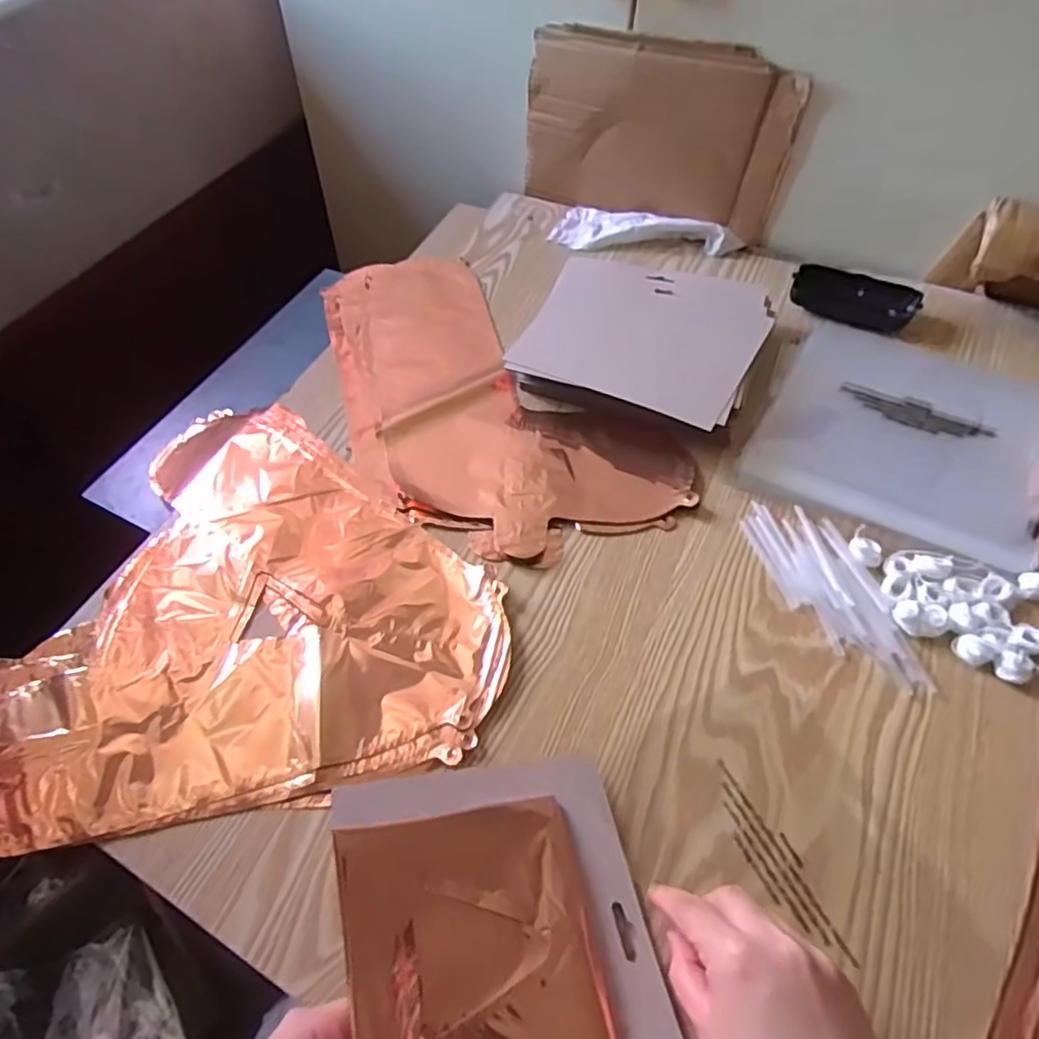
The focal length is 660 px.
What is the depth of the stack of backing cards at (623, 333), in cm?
61.2
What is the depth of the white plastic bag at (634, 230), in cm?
73.5
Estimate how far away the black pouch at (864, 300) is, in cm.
63.7
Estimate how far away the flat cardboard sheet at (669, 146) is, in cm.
69.4
